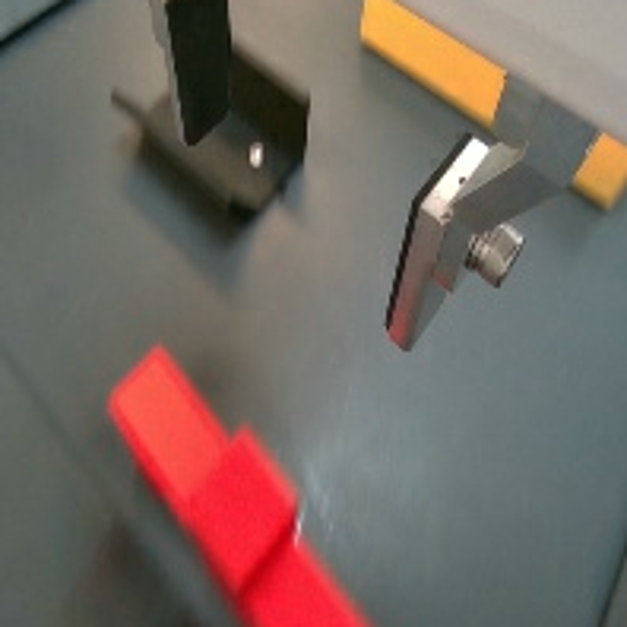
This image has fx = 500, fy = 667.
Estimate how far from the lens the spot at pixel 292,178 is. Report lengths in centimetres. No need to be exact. Roughly 38 centimetres.
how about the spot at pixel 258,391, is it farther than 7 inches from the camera Yes.
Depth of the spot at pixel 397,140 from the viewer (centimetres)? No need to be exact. Roughly 41 centimetres.
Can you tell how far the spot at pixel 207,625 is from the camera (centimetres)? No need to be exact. Roughly 25 centimetres.
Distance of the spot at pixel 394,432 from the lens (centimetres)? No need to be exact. Roughly 31 centimetres.
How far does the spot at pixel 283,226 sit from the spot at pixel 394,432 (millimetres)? Roughly 137 millimetres.
